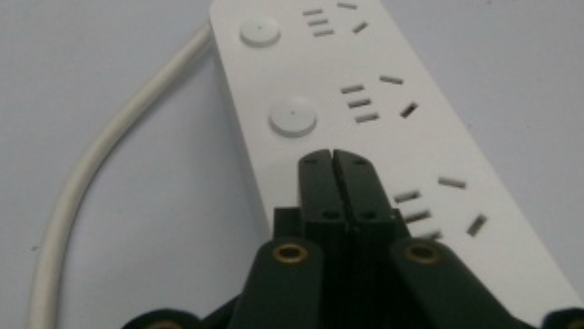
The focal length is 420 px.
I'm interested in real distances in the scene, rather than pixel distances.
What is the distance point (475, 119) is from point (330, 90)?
73mm

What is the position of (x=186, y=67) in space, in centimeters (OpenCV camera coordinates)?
(-4.7, -4.3, 18.5)

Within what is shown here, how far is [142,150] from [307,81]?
7.0cm

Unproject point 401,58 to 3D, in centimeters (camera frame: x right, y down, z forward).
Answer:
(3.8, -3.7, 14.6)

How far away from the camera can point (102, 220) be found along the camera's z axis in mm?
143

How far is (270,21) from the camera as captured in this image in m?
0.15

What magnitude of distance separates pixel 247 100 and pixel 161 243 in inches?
2.20

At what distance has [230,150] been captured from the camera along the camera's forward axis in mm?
161

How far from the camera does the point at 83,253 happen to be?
136mm

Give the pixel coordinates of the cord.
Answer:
[98,150]

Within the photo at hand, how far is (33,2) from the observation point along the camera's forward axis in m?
0.21

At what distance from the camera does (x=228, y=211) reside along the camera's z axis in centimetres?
14.6

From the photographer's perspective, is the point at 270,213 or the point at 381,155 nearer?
the point at 270,213

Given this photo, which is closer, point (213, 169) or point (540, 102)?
point (213, 169)

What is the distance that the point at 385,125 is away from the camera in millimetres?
129

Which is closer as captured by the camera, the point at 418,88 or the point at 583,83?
the point at 418,88

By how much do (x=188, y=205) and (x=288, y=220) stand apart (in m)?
0.07

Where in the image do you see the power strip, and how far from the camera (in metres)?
(381, 127), 0.129 metres

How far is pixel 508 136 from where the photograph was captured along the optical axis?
167mm
